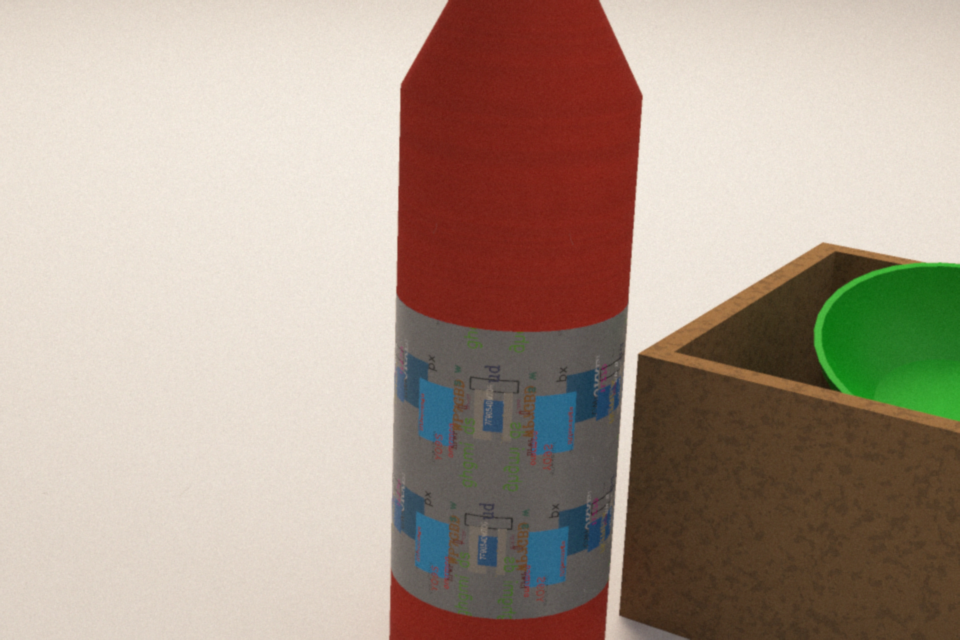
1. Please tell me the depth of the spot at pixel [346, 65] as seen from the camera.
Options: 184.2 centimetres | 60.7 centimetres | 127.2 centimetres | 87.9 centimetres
184.2 centimetres
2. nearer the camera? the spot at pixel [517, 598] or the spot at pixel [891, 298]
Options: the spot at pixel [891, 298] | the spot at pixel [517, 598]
the spot at pixel [517, 598]
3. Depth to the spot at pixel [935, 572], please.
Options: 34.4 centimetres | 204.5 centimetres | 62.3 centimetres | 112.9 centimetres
62.3 centimetres
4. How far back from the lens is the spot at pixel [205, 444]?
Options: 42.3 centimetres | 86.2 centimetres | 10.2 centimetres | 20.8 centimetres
86.2 centimetres
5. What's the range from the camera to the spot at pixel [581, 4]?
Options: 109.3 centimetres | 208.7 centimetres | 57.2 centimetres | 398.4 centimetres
57.2 centimetres
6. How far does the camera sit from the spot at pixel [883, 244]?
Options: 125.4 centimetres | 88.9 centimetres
125.4 centimetres
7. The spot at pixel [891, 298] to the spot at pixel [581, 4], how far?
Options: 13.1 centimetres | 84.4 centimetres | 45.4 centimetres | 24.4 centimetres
24.4 centimetres
